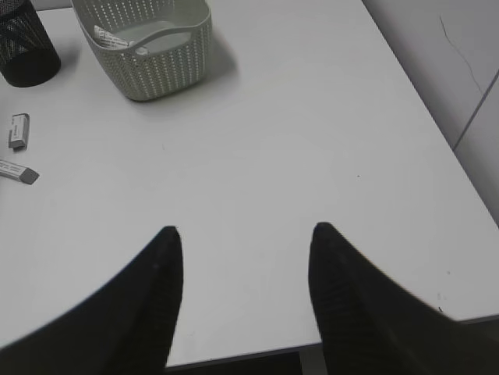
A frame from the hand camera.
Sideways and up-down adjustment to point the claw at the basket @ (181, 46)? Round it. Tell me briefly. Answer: You'd go 0.07m left and 0.02m up.
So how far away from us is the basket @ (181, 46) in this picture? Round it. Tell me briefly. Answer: About 0.45m from the camera.
